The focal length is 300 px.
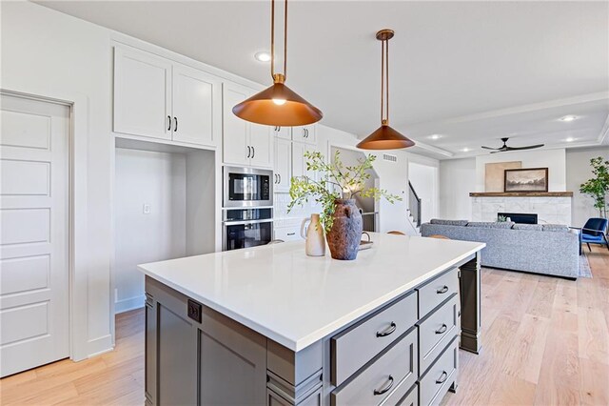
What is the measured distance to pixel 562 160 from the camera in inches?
303

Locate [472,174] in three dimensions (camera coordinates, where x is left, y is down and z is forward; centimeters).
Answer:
(-531, -89, 960)

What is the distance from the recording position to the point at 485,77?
132 inches

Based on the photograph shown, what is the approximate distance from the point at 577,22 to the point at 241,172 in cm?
320

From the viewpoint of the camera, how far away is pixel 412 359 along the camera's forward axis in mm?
1421

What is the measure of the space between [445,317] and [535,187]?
27.2 ft

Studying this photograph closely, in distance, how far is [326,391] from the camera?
956 mm

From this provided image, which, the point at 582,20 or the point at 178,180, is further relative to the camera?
the point at 178,180

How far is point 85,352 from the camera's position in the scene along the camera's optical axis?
2.34 meters

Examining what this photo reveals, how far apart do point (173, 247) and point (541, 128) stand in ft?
21.4

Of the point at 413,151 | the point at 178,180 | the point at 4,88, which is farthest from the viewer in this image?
the point at 413,151

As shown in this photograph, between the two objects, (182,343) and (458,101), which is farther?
(458,101)

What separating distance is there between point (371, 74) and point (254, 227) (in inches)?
85.2

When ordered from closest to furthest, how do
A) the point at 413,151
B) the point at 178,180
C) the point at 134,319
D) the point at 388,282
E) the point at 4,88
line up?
the point at 388,282
the point at 4,88
the point at 134,319
the point at 178,180
the point at 413,151

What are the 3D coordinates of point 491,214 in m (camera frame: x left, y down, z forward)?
(-5.36, 0.34, 8.70)

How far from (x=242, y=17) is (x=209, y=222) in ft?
6.48

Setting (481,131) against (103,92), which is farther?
(481,131)

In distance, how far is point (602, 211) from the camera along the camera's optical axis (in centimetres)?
739

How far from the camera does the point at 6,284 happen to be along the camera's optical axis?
2104mm

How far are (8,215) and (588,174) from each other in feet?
35.4

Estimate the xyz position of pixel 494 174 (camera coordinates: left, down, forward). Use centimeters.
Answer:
(-545, -81, 872)

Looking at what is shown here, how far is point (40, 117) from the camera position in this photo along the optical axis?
7.27 ft

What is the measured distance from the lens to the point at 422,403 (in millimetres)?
1538
